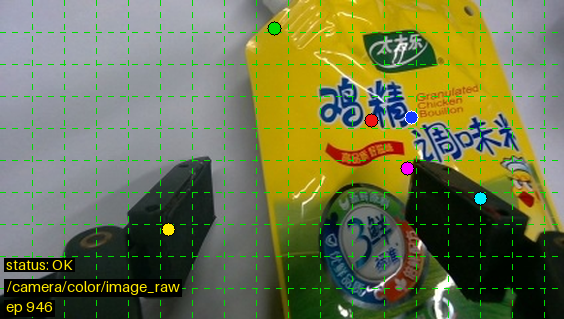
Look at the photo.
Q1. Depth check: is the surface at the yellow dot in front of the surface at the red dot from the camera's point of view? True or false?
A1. true

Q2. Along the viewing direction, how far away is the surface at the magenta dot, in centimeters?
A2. roughly 12.0 cm

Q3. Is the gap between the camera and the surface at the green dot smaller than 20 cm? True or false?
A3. true

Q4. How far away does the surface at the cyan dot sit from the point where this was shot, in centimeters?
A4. roughly 7.0 cm

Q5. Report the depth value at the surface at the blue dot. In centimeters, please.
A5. roughly 12.8 cm

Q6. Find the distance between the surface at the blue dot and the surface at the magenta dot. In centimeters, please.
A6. roughly 2.4 cm

